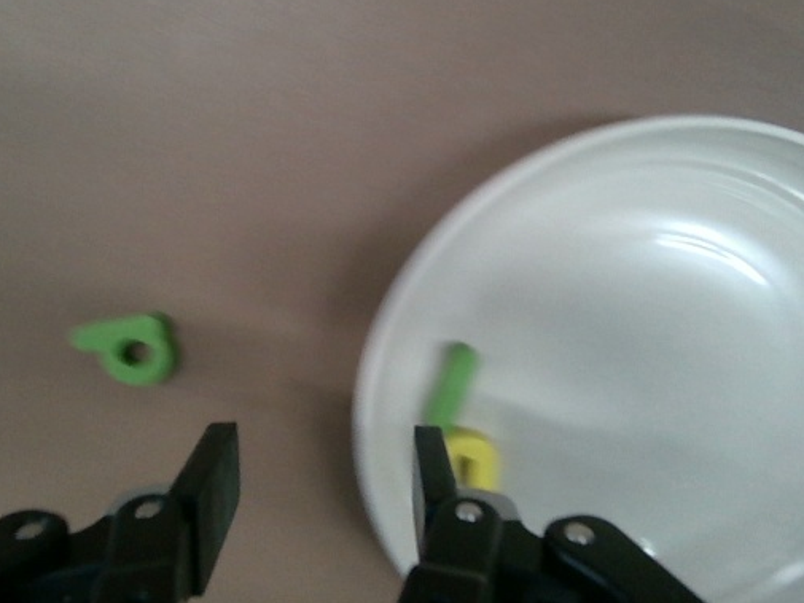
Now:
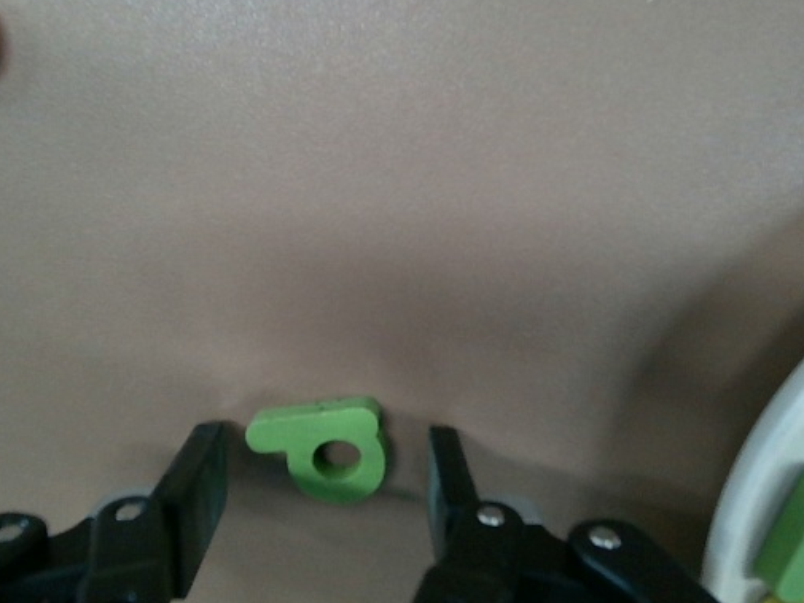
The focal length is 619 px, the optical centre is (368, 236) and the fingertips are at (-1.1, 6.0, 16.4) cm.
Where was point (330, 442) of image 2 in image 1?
[128, 341]
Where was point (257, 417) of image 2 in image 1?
[77, 327]
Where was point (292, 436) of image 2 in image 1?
[101, 338]
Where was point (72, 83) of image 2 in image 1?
out of view
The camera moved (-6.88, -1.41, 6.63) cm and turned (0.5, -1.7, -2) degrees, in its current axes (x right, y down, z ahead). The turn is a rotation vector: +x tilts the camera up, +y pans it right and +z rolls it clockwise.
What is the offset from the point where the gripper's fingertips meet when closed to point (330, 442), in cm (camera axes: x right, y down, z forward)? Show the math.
Match in image 1: (128, 341)
Lens distortion: small
Corrected for the turn = (128, 341) rotated by (-0.5, 1.7, 2) degrees = (145, 337)
Disparity in x = 145 − 330 = -185 px
Pixels from centre = 145 − 368 = -223 px
Depth = (focal length × move right − pixels from centre × move ahead) ÷ disparity = (619 × (-6.88) − (-223) × 6.63) ÷ (-185) = (-4258.72 − (-1478.49)) ÷ (-185) = -2780.23 ÷ (-185) = 15.0 cm
Right of the camera = (x − centre x) × depth ÷ focal length = (330 − 368) × 15.0 ÷ 619 = -0.9 cm
Down from the camera = (y − centre y) × depth ÷ focal length = (442 − 236) × 15.0 ÷ 619 = 5.0 cm
From the fingertips = (right, down, depth) − fingertips = (-0.9, 5.0, 15.0) − (-1.1, 6.0, 16.4) = (0.2, -1.0, -1.4) cm
Would the fingertips close on that exact spot? maybe
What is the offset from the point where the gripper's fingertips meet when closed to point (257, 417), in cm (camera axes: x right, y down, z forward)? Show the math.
Match in image 1: (77, 327)
Lens distortion: small
Corrected for the turn = (77, 327) rotated by (-0.5, 1.7, 2) degrees = (96, 321)
Disparity in x = 96 − 257 = -161 px
Pixels from centre = 96 − 368 = -272 px
Depth = (focal length × move right − pixels from centre × move ahead) ÷ disparity = (619 × (-6.88) − (-272) × 6.63) ÷ (-161) = (-4258.72 − (-1803.36)) ÷ (-161) = -2455.36 ÷ (-161) = 15.3 cm
Right of the camera = (x − centre x) × depth ÷ focal length = (257 − 368) × 15.3 ÷ 619 = -2.7 cm
Down from the camera = (y − centre y) × depth ÷ focal length = (417 − 236) × 15.3 ÷ 619 = 4.5 cm
From the fingertips = (right, down, depth) − fingertips = (-2.7, 4.5, 15.3) − (-1.1, 6.0, 16.4) = (-1.6, -1.5, -1.1) cm
Would the fingertips close on that exact spot? maybe
